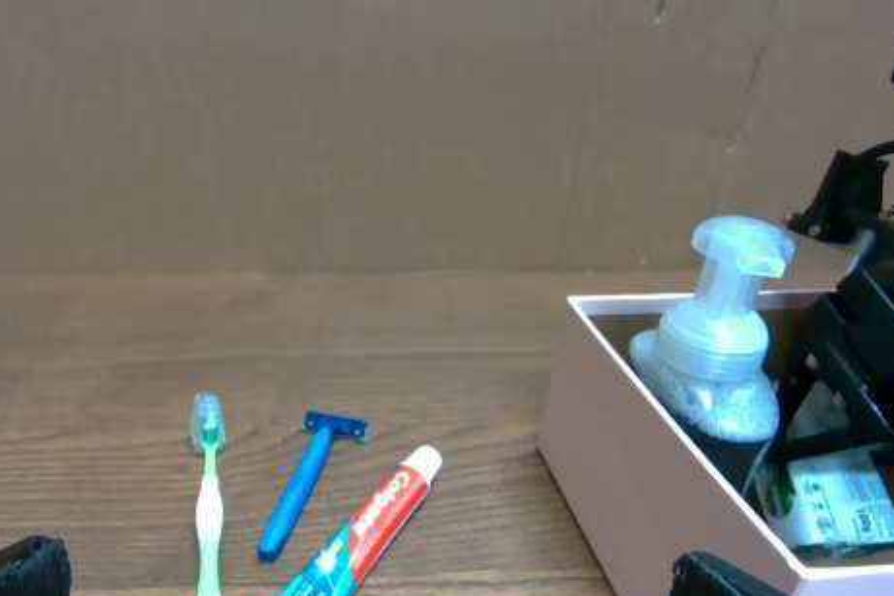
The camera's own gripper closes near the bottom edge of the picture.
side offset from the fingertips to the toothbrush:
9.6 cm to the left.
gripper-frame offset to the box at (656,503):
12.1 cm to the right, 9.8 cm down, 13.5 cm forward.
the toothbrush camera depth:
37.9 cm.
